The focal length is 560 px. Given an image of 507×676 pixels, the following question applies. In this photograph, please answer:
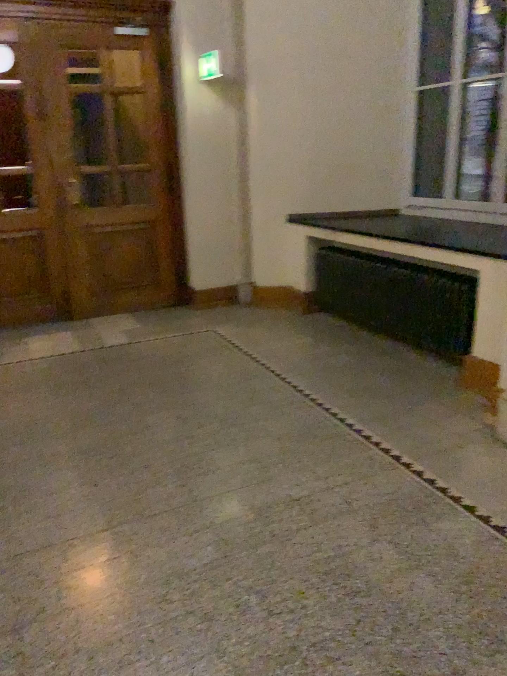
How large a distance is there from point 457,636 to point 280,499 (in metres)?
0.94

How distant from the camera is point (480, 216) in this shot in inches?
195

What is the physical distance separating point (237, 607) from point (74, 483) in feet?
3.76

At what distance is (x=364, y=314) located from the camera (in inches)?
193

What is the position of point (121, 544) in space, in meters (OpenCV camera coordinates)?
(-0.53, 0.87, 2.29)

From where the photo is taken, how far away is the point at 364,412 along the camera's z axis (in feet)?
11.1

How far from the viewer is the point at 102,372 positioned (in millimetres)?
4121

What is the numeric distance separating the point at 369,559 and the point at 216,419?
141 cm

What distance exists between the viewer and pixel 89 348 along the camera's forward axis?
4.63m

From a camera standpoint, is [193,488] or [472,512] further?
[193,488]

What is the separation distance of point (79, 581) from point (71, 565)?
0.10 meters

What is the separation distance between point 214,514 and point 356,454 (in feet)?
2.79

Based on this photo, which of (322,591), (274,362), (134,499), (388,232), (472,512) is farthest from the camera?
(388,232)

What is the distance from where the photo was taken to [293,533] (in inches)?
91.3

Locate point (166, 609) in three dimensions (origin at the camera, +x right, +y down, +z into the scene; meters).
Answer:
(-0.30, 0.97, 1.95)

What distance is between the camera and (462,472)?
2.70 meters

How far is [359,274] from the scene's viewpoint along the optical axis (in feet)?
15.9

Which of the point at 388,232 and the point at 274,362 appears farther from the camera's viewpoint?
the point at 388,232

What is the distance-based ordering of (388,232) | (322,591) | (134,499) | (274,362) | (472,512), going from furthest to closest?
(388,232) > (274,362) > (134,499) > (472,512) > (322,591)

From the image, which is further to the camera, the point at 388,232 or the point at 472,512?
the point at 388,232

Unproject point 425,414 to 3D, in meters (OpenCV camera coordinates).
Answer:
(1.02, 0.49, 3.31)

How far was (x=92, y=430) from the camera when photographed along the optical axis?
3252 millimetres

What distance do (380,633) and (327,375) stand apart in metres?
2.23
